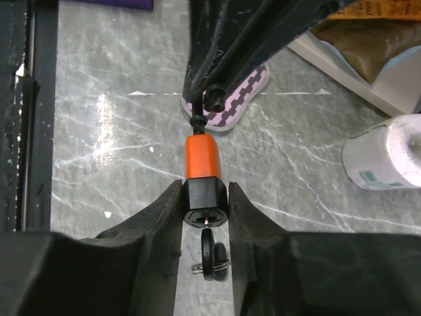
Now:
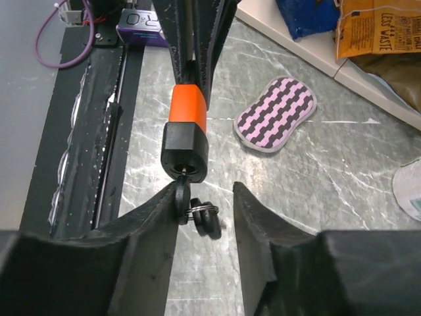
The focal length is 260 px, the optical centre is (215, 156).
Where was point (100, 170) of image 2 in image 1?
[18, 166]
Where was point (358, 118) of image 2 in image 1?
[311, 88]
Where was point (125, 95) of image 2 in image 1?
[40, 66]
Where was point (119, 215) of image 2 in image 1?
[52, 218]
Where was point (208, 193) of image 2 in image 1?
[157, 181]
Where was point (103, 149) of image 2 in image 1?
[18, 139]
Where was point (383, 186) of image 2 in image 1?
[334, 158]
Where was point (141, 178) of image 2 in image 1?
[75, 171]
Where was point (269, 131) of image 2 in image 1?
hidden
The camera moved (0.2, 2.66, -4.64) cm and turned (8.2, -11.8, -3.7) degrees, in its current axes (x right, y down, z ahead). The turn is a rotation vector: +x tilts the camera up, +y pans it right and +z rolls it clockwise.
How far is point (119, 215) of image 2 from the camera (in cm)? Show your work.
Same point in image 1: (52, 218)
Lens distortion: small
With the camera's turn undone = (52, 218) rotated by (-8.2, 11.8, 3.7) degrees = (110, 242)
Disparity in y = 242 − 215 = 27 px
Pixels from centre = 242 − 156 = 86 px
Depth = (focal length × move down − pixels from centre × move ahead) ÷ disparity = (260 × 2.66 − 86 × (-4.64)) ÷ 27 = (691.6 − (-399.04)) ÷ 27 = 1090.64 ÷ 27 = 40.4 cm
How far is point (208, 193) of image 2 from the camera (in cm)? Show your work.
Same point in image 1: (157, 181)
Lens distortion: small
With the camera's turn undone = (157, 181) rotated by (-8.2, 11.8, 3.7) degrees = (208, 216)
Disparity in y = 216 − 193 = 23 px
Pixels from centre = 216 − 156 = 60 px
Depth = (focal length × move down − pixels from centre × move ahead) ÷ disparity = (260 × 2.66 − 60 × (-4.64)) ÷ 23 = (691.6 − (-278.4)) ÷ 23 = 970 ÷ 23 = 42.2 cm
